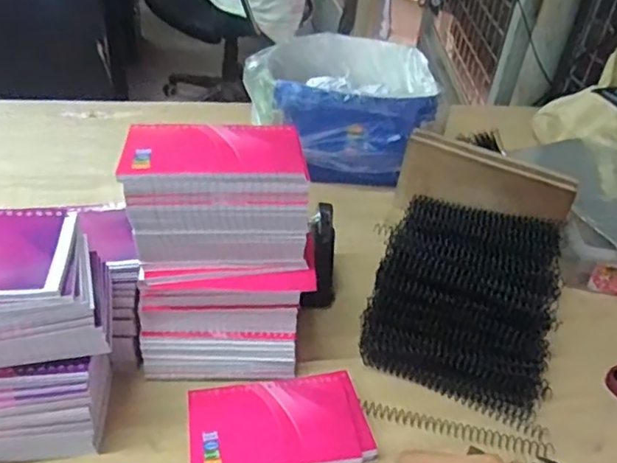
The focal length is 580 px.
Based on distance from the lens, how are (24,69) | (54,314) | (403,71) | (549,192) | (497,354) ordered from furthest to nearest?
(24,69) → (403,71) → (549,192) → (497,354) → (54,314)

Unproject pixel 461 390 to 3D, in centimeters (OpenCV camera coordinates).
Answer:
(14.2, 14.7, 53.0)

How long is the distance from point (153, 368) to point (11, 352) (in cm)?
14.9

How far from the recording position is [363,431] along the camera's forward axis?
1.556 ft

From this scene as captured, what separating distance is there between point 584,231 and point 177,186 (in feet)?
1.577

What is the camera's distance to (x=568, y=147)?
37.66 inches

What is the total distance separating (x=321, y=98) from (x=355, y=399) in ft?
1.207

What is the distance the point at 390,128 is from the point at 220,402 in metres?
0.397

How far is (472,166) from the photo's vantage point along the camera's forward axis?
2.213ft

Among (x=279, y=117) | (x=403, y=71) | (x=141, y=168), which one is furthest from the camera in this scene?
(x=403, y=71)

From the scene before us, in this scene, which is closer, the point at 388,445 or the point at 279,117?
the point at 388,445

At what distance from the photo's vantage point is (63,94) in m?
2.361

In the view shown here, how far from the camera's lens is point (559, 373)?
21.82 inches

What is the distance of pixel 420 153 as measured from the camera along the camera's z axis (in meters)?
0.702

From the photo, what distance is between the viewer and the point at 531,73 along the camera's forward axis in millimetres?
1108

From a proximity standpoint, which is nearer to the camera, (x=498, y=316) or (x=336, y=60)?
(x=498, y=316)

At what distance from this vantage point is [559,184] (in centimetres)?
64.2

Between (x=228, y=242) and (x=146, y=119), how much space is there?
54.5cm

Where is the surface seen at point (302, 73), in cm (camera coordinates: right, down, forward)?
(-0.9, -23.3, 85.0)

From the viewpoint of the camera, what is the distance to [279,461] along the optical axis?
17.41 inches

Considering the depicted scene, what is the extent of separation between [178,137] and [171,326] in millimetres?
162

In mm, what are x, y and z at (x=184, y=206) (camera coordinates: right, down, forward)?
(-90, -18, 422)

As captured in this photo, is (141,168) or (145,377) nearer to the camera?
(141,168)
